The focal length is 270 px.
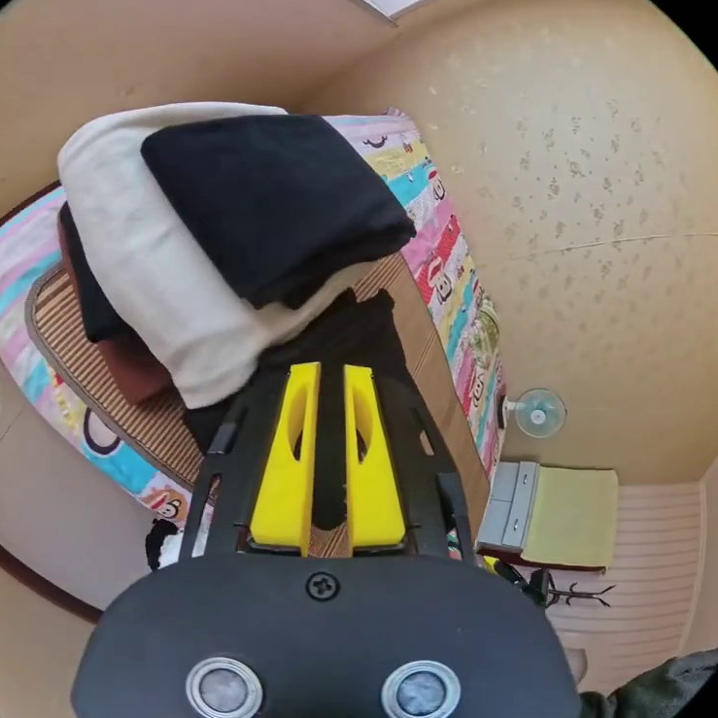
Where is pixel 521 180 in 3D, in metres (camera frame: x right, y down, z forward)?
(0.805, -0.869, 1.049)

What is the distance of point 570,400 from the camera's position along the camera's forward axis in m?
1.735

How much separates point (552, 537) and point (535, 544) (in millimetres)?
164

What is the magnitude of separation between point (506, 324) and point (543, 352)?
0.331 meters

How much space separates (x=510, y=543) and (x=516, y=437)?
96.7cm

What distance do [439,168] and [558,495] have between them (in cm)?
276.3

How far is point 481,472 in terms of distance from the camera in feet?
4.890

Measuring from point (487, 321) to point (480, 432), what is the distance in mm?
629

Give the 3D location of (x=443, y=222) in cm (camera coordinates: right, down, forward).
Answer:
(40.3, -63.8, 117.0)

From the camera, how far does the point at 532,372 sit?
5.783 feet

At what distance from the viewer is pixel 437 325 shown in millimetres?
1034

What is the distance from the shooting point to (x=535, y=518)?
1952 mm

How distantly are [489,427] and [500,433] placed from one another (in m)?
0.355

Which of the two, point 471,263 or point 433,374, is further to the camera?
point 471,263

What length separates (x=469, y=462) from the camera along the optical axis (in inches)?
51.81

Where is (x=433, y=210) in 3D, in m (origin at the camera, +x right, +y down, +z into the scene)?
(0.340, -0.657, 1.101)

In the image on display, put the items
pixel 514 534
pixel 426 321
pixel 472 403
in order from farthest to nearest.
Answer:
pixel 514 534 > pixel 472 403 > pixel 426 321

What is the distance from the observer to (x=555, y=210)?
1059 mm

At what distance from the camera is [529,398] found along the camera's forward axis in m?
1.642

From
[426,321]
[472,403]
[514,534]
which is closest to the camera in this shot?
[426,321]

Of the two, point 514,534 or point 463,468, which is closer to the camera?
point 463,468

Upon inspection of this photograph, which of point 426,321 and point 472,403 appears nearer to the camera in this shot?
point 426,321

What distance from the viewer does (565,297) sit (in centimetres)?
131.5
